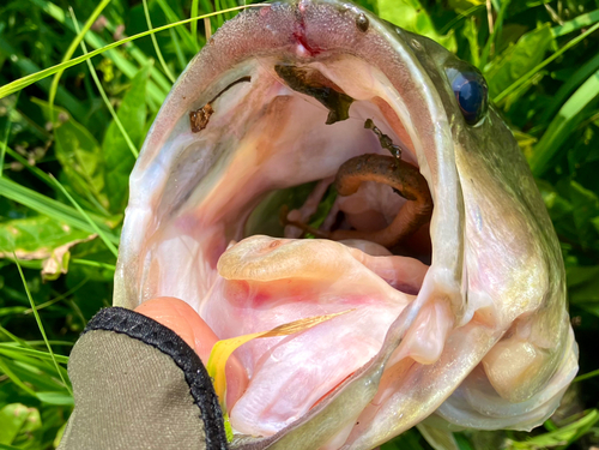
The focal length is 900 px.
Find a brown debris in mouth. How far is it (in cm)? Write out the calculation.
Position in the image: (207, 109)
Edge pixels: (192, 126), (250, 77)
Apparent size = sqrt((250 - 192)^2 + (126 - 77)^2) = 76 px
True size ≈ 2.1 cm
Depth = focal length * true size / apparent size = 900 * 2.1 / 76 = 24.9 cm
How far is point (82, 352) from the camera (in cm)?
23.1
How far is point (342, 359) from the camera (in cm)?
22.8
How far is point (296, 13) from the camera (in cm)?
22.1
